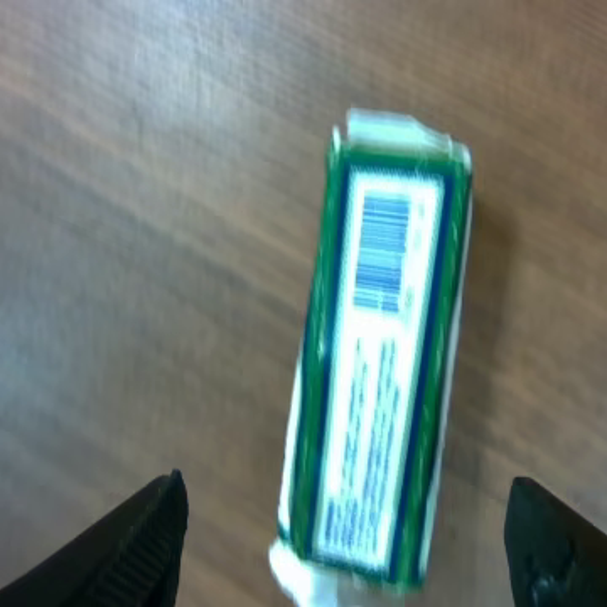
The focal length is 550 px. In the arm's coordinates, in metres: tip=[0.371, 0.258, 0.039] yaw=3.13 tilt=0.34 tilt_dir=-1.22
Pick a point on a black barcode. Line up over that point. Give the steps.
Black barcode: pixel (386, 209)
Going straight down, the gripper lands at: (356, 459)
Gap right in the picture ≈ 0.005 m
Gap up in the picture ≈ 0.051 m
Picture right, in the arm's axes = (cos(yaw), sin(yaw)) = (cos(3.13), sin(3.13)) = (-1.000, 0.012)
Picture up, in the arm's axes = (-sin(yaw), cos(yaw)) = (-0.012, -1.000)
Move = gap right × picture right + gap up × picture up = 0.005 × (-1.000, 0.012) + 0.051 × (-0.012, -1.000) = (-0.006, -0.051) m
Target = tip + move = (0.371, 0.258) + (-0.006, -0.051) = (0.365, 0.207) m
Length of the move = √((-0.006)² + (-0.051)²) = 0.051 m
Lined up before moving (within 0.02 m)? 0.051 ≥ 0.02, so no
